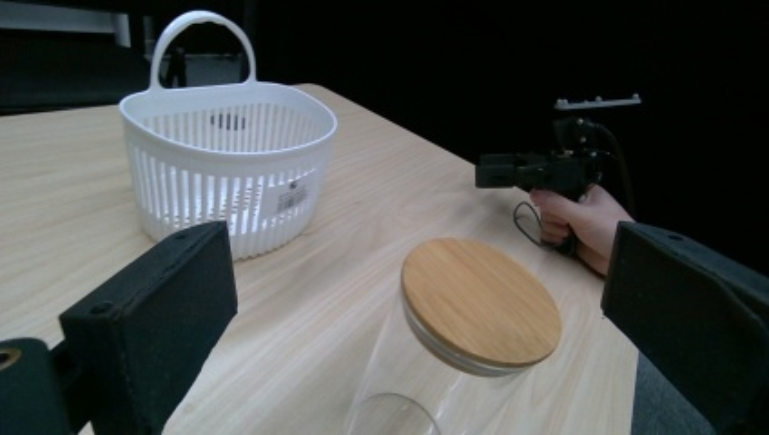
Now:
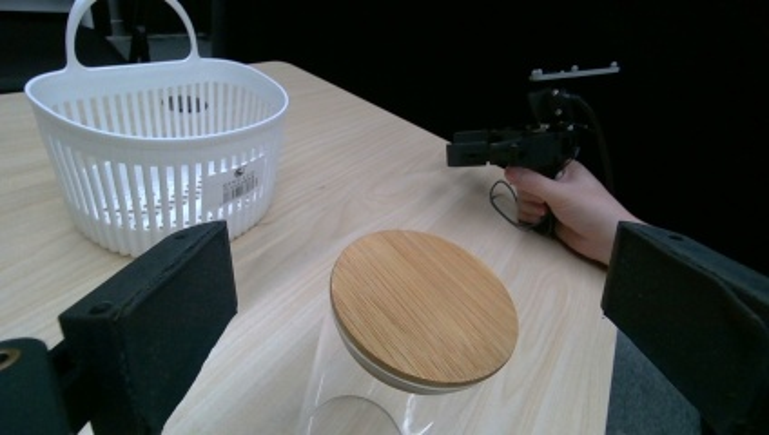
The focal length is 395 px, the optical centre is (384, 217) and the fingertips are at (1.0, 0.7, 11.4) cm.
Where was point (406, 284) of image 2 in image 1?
[464, 283]
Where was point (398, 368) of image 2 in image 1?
[465, 349]
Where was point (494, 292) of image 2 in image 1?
[538, 294]
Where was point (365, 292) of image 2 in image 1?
[431, 287]
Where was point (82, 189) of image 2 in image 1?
[158, 195]
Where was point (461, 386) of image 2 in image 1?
[517, 368]
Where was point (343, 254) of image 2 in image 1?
[410, 255]
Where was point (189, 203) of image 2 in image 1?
[249, 211]
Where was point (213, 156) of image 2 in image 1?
[273, 170]
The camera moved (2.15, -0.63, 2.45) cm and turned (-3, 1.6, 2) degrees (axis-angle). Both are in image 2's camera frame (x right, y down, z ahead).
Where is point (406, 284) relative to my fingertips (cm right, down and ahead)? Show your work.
In image 1: (464, 283)
Lens distortion: small
With the camera's turn undone = (464, 283) rotated by (3, -1.6, -2) degrees = (454, 259)
Parallax in x = 454 - 406 = 48 px
Pixels from centre = 454 - 384 = 70 px
Depth = (focal length * move right - pixels from centre * move ahead) / parallax = (395 * 2.15 - 70 * 2.45) / 48 = (849.25 - 171.5) / 48 = 677.75 / 48 = 14.1 cm
Right of the camera = (x - centre x) * depth / focal length = (406 - 384) * 14.1 / 395 = 0.8 cm
Down from the camera = (y - centre y) * depth / focal length = (284 - 217) * 14.1 / 395 = 2.4 cm
From the fingertips = (right, down, depth) - fingertips = (0.8, 2.4, 14.1) - (1.0, 0.7, 11.4) = (-0.2, 1.7, 2.7) cm
Between the fingers? no
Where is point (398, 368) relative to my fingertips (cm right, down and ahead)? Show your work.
In image 1: (465, 349)
Lens distortion: small
With the camera's turn undone = (465, 349) rotated by (3, -1.6, -2) degrees = (456, 323)
Parallax in x = 456 - 398 = 58 px
Pixels from centre = 456 - 384 = 72 px
Depth = (focal length * move right - pixels from centre * move ahead) / parallax = (395 * 2.15 - 72 * 2.45) / 58 = (849.25 - 176.4) / 58 = 672.85 / 58 = 11.6 cm
Right of the camera = (x - centre x) * depth / focal length = (398 - 384) * 11.6 / 395 = 0.4 cm
Down from the camera = (y - centre y) * depth / focal length = (368 - 217) * 11.6 / 395 = 4.4 cm
From the fingertips = (right, down, depth) - fingertips = (0.4, 4.4, 11.6) - (1.0, 0.7, 11.4) = (-0.6, 3.7, 0.2) cm
Between the fingers? no
